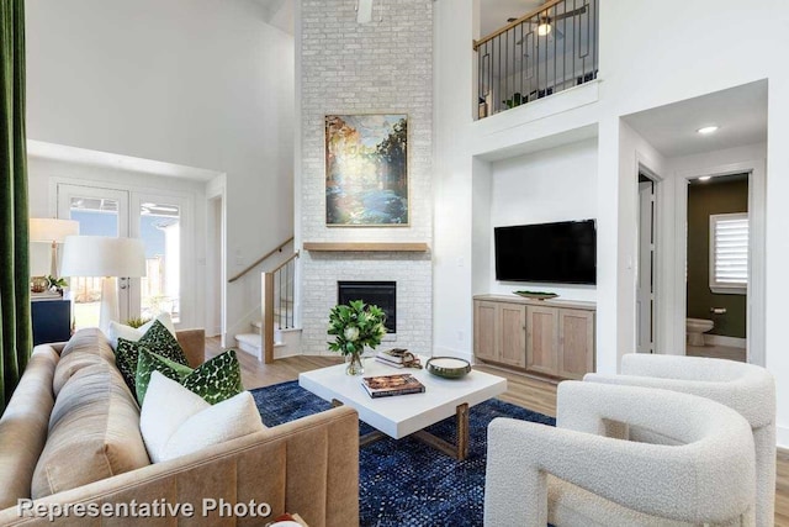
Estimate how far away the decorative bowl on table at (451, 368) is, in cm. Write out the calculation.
Edges: (425, 365), (471, 370)
True size ≈ 29.9 cm
Size in the image = √((471 - 425)² + (370 - 365)²) = 46 px
Focal length ≈ 370 px
Depth = focal length · true size / size in the image = 370 · 29.9 / 46 = 240.5 cm
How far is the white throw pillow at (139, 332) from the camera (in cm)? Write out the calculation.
Edges: (107, 335), (174, 325)
True size ≈ 39.6 cm
Size in the image = √((174 - 107)² + (335 - 325)²) = 68 px
Depth = focal length · true size / size in the image = 370 · 39.6 / 68 = 215.5 cm
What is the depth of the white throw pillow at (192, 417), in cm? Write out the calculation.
Edges: (139, 426), (265, 426)
True size ≈ 35.4 cm
Size in the image = 265 - 139 = 126 px
Depth = focal length · true size / size in the image = 370 · 35.4 / 126 = 104.0 cm
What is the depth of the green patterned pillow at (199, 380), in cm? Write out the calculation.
Edges: (135, 378), (241, 378)
True size ≈ 38.4 cm
Size in the image = 241 - 135 = 106 px
Depth = focal length · true size / size in the image = 370 · 38.4 / 106 = 134.0 cm
